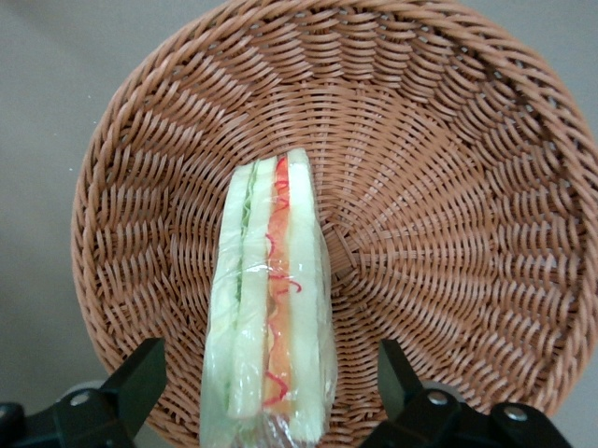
Left/right direction to push the reddish-brown wicker basket @ (448,205) to the sandwich @ (270,308): left.
Along the image's vertical axis, the sandwich @ (270,308) is displaced from the reddish-brown wicker basket @ (448,205) in this direction: down.
Pushing the reddish-brown wicker basket @ (448,205) to the sandwich @ (270,308) moves it, in depth from the camera, closer
